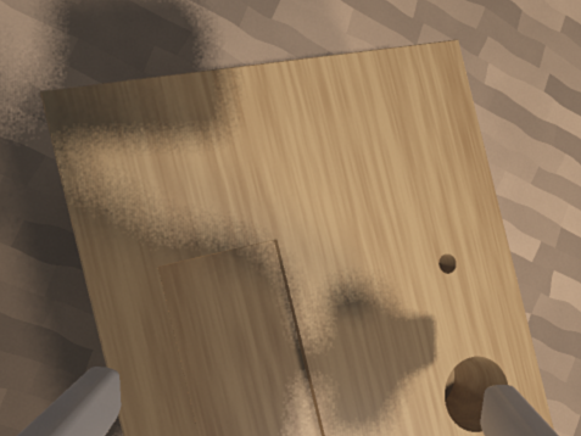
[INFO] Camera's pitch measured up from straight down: 16 degrees
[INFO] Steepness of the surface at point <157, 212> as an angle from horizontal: 0 degrees
